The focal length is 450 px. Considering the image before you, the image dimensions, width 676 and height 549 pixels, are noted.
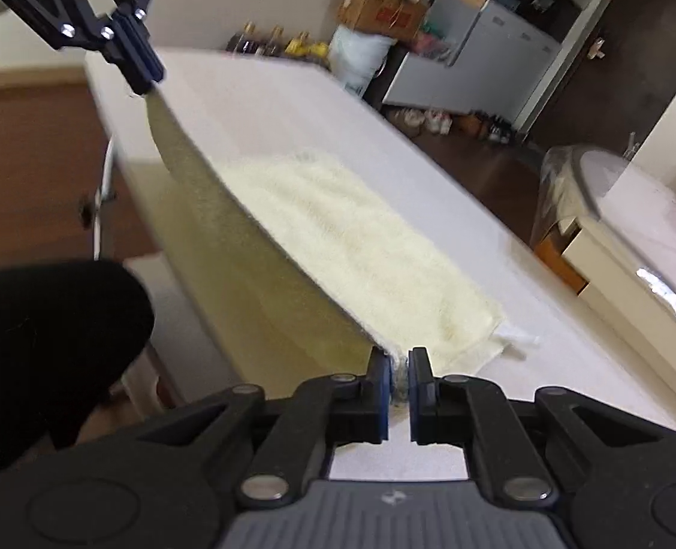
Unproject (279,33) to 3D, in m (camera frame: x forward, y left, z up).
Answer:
(1.930, 0.314, 1.160)

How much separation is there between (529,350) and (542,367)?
20 mm

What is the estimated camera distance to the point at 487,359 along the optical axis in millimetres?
331

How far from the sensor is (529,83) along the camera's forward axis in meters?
2.994

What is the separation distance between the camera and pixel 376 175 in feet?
1.603

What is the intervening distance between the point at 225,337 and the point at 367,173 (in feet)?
0.948

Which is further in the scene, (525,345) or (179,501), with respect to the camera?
(525,345)

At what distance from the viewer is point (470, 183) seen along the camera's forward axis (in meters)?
2.295

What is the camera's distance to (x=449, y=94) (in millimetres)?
2603

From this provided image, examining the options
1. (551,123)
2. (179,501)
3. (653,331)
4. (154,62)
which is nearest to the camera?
(179,501)

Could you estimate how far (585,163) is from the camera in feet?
1.940

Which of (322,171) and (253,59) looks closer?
(322,171)

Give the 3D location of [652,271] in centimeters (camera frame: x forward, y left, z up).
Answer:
(38.6, -33.0, 0.0)

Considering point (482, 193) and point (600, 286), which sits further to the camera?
point (482, 193)

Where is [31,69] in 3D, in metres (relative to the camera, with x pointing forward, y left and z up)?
(1.384, 1.316, 0.813)

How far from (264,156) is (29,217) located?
1012 mm

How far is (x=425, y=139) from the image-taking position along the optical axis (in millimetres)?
2502

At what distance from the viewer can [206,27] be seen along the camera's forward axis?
1.744 m

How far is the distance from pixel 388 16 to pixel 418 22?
20.6 cm

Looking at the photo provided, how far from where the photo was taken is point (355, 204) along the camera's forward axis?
415 mm

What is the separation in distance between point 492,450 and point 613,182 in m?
0.673

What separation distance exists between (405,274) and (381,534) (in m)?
0.318

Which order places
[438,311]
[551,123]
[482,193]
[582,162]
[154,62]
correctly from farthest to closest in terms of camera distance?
[551,123]
[482,193]
[582,162]
[438,311]
[154,62]
